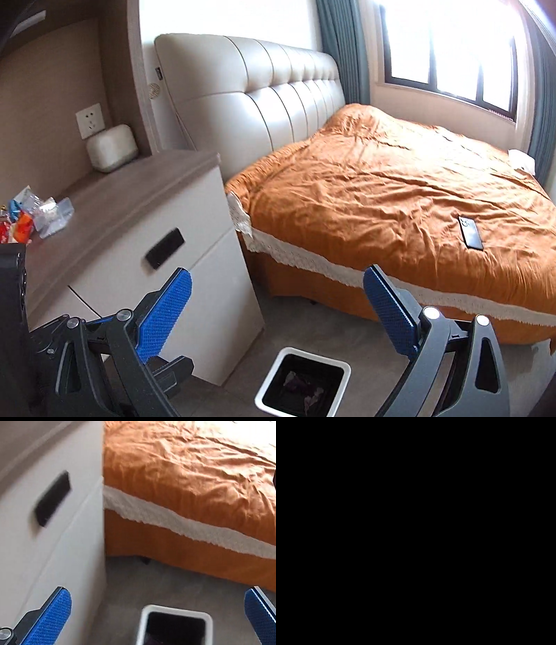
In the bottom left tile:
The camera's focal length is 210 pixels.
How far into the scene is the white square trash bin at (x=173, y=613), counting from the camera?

Estimated at 57.3cm.

